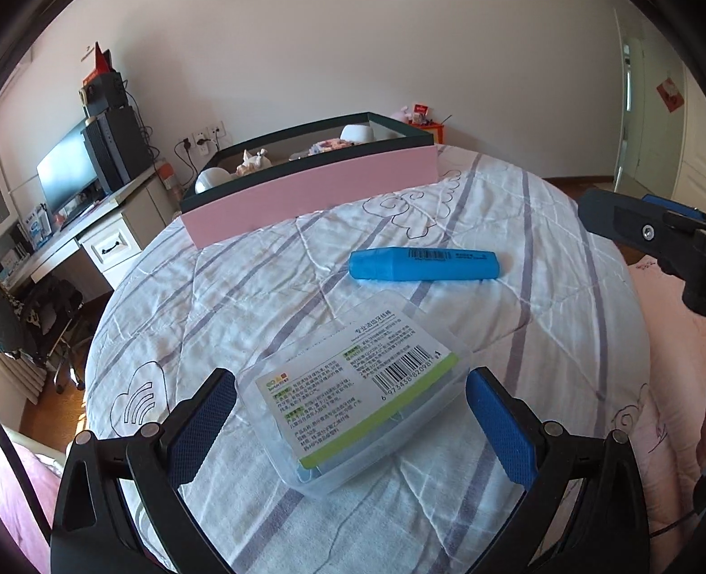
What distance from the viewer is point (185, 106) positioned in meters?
0.966

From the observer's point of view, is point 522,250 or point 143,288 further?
point 143,288

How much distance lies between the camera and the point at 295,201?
0.880ft

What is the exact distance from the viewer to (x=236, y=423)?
0.395 feet

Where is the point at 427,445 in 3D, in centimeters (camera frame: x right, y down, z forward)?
(3.2, 6.8, 10.2)

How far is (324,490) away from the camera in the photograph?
0.093m

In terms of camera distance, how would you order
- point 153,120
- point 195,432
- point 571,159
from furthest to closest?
point 571,159 > point 153,120 > point 195,432

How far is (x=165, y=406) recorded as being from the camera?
0.129 metres

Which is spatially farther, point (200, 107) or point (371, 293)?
point (200, 107)

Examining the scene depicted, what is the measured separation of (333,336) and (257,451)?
0.068 meters

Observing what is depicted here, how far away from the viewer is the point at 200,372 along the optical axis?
0.147m

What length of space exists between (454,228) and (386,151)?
0.110m

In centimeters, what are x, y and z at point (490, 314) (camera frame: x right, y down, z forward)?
(8.1, 1.6, 14.8)

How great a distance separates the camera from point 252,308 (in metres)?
0.183

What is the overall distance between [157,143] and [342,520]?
162.0 centimetres

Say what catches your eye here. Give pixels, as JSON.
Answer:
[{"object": "clear plastic case", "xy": [355, 393]}]

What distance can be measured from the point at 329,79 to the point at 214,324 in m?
1.388

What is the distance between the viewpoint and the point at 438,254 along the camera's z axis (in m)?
0.177
